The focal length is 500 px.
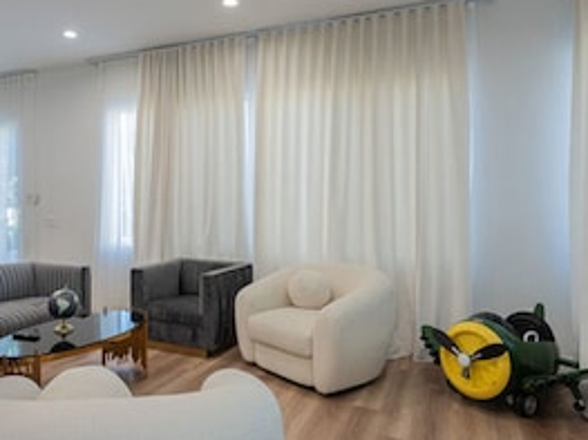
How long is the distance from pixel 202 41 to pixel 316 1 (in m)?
1.33

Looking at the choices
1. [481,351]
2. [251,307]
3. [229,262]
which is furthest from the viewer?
[229,262]

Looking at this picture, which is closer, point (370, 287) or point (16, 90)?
point (370, 287)

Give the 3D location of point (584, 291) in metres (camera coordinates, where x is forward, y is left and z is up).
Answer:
(3.26, -1.63, -0.41)

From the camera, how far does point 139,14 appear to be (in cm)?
392

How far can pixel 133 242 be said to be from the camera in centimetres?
506

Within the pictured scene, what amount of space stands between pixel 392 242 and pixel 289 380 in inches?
55.5

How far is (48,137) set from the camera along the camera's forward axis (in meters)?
5.52

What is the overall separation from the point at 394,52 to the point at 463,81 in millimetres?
577

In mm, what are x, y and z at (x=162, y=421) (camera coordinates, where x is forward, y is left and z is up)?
(1196, 335, -490)

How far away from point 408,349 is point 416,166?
1.45m

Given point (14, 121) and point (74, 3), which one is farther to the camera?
point (14, 121)

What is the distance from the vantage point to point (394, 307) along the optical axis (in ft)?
12.7

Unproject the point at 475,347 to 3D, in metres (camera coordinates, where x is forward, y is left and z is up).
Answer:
(3.26, -1.03, -0.76)

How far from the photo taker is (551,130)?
13.1ft

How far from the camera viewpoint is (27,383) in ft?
4.88

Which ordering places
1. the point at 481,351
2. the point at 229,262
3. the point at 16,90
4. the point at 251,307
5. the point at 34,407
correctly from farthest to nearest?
the point at 16,90
the point at 229,262
the point at 251,307
the point at 481,351
the point at 34,407

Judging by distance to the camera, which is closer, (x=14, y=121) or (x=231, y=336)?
(x=231, y=336)

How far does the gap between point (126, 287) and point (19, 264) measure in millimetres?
1170

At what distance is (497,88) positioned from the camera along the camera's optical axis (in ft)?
13.4

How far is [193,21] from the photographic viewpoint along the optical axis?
4.18 m

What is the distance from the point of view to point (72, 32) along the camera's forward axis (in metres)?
4.26

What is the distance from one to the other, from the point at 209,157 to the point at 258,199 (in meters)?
0.67
